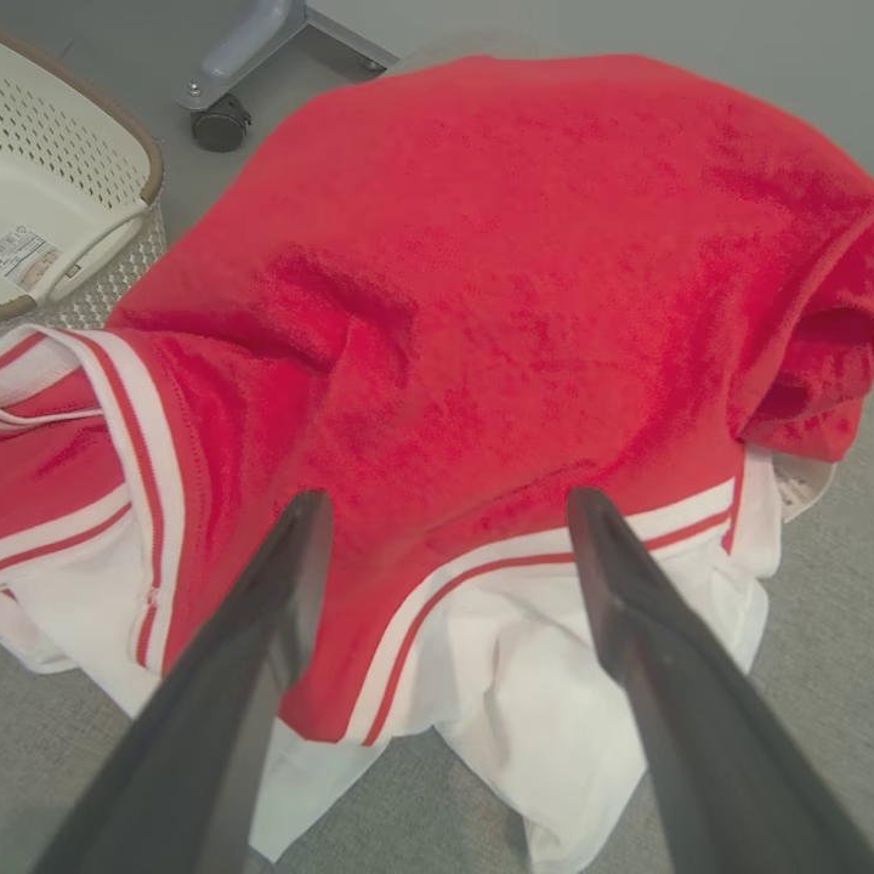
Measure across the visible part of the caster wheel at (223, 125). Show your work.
Real span ≈ 6.6 cm
Edge pixels: (196, 140), (247, 113)
Span in the image = √((247 - 196)² + (140 - 113)²) = 58 px
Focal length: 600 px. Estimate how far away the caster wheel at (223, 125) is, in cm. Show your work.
Depth = focal length · real span / span in the image = 600 · 6.6 / 58 = 68.3 cm
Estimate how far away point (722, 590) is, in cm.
18.2
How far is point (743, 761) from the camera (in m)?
0.058
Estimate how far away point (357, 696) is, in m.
0.174
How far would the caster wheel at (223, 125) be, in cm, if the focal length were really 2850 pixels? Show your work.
Depth = focal length · real span / span in the image = 2850 · 6.6 / 58 = 324.3 cm
